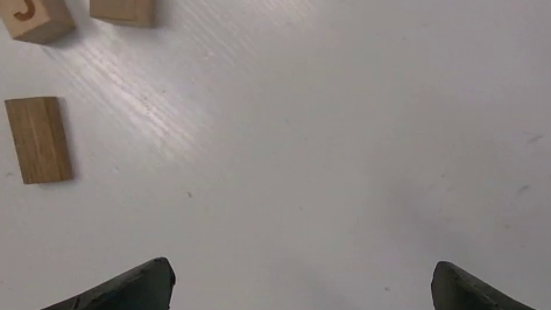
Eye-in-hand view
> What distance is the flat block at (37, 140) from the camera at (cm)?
31.7
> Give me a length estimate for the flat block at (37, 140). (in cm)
5.8
